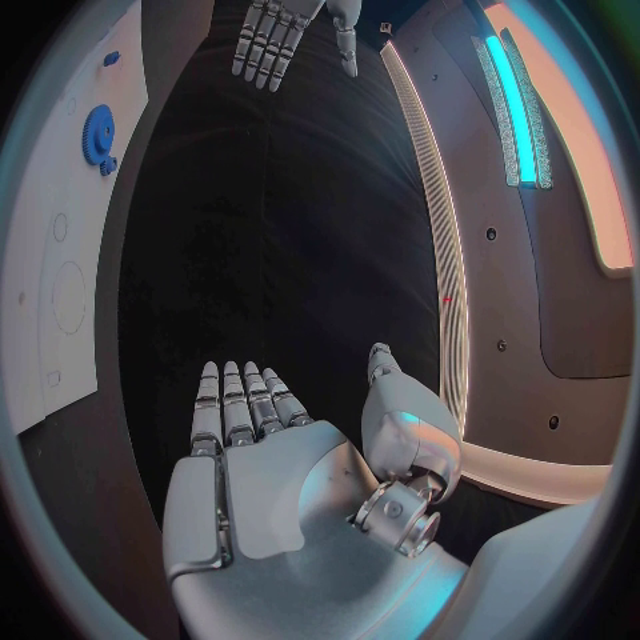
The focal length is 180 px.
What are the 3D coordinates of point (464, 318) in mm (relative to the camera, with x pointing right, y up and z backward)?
(1069, 8, -1024)

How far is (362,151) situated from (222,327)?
115.6 centimetres

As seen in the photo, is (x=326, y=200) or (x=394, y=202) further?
(x=394, y=202)

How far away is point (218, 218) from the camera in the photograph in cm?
58.2

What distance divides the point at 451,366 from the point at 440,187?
3.917 ft

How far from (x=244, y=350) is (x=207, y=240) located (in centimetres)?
34.5

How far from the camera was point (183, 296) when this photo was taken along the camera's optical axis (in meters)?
0.51

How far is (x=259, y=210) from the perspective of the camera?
65.5 cm

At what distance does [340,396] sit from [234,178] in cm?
86.7

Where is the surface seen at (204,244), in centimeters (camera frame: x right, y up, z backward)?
(-39.3, 21.5, -55.6)

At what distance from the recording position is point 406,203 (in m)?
1.10

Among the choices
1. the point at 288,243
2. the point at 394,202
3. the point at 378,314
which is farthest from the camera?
the point at 394,202

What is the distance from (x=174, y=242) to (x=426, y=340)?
4.568 ft

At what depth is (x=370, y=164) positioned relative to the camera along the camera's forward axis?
97.1cm

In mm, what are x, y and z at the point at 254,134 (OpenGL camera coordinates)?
(-289, 710, -659)

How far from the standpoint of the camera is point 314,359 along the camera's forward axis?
0.71 m

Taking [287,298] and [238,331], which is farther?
[287,298]

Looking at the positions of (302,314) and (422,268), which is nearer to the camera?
(302,314)

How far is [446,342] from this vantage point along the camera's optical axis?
1098mm

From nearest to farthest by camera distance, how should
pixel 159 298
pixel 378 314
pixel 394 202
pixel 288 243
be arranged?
pixel 159 298 < pixel 288 243 < pixel 378 314 < pixel 394 202

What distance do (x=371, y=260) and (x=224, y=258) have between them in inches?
27.03

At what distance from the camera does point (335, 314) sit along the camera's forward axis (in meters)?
0.77

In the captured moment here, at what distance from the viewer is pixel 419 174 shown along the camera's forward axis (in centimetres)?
126.5
